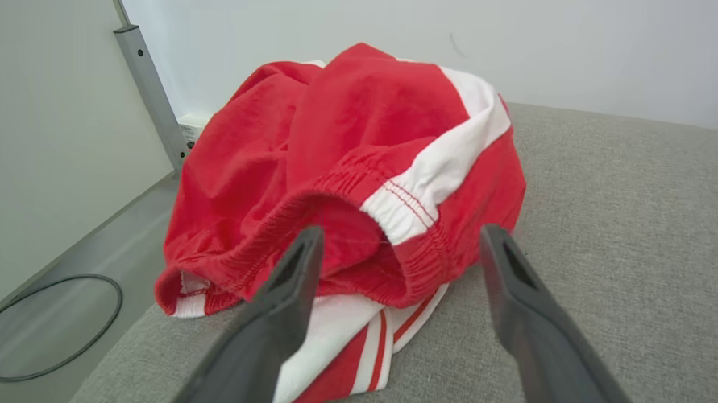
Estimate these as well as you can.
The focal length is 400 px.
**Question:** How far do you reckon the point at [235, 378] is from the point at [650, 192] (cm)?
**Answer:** 27.7

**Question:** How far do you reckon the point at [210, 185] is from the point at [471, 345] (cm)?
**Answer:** 16.5

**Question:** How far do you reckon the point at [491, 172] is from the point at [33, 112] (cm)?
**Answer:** 84.0

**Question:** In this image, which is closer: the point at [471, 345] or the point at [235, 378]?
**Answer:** point at [235, 378]

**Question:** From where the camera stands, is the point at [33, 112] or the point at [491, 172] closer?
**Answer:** point at [491, 172]

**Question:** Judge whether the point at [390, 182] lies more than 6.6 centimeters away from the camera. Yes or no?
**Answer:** Yes

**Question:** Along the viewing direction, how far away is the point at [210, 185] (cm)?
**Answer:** 23.0

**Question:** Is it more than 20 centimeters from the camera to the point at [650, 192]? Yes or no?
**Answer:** Yes

